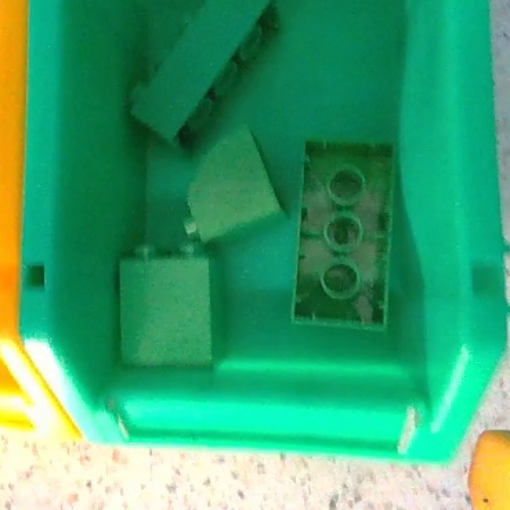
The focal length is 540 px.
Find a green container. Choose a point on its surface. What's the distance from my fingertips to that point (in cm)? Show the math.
Where the fingertips would meet: pixel (217, 460), depth ≈ 9.3 cm
Green container: pixel (378, 53), depth ≈ 20.4 cm
Ahead = object depth - fingertip depth = 20.4 - 9.3 = 11.1 cm
Right of the fingertips ≈ 6.2 cm
Down from the fingertips ≈ -11.3 cm
Straight-line distance = sqrt(ahead^2 + right^2 + down^2) = sqrt(11.1^2 + 6.2^2 + (-11.3)^2) = 17.0 cm
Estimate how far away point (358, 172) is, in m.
0.18
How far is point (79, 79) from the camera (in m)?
0.16
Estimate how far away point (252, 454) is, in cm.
20.9
